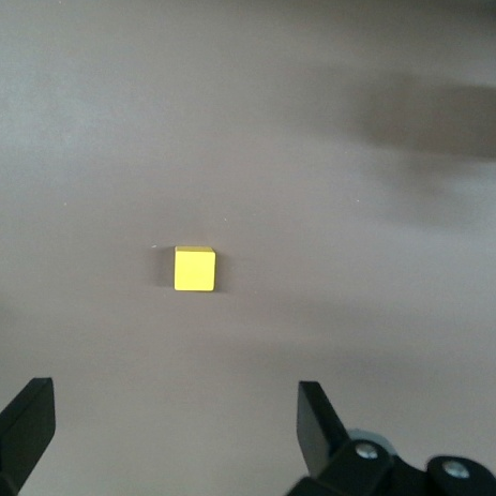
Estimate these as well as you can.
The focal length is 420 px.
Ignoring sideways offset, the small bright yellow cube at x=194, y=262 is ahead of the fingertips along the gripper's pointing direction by 35.7 cm.
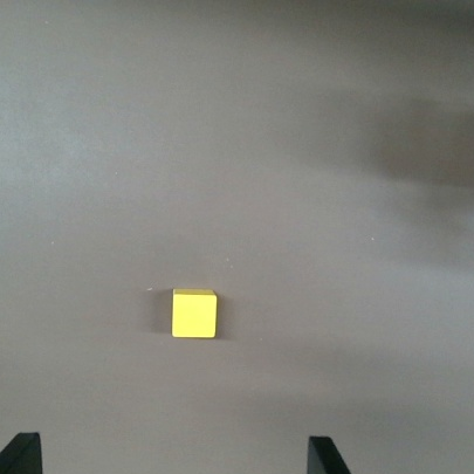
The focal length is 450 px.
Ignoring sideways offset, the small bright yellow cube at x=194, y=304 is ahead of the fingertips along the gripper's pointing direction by 35.7 cm.
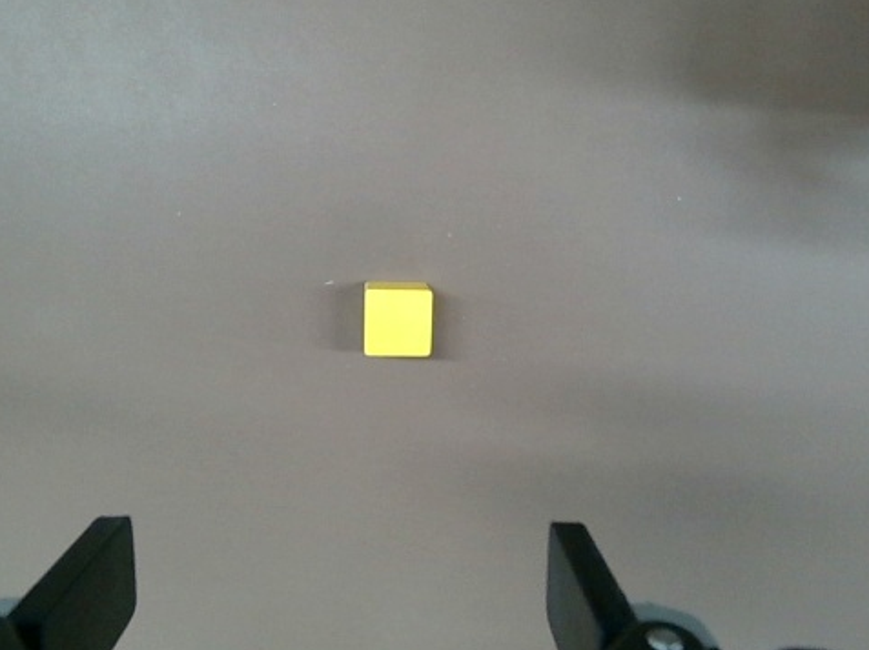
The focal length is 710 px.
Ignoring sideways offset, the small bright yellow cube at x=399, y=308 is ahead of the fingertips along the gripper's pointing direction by 35.8 cm.
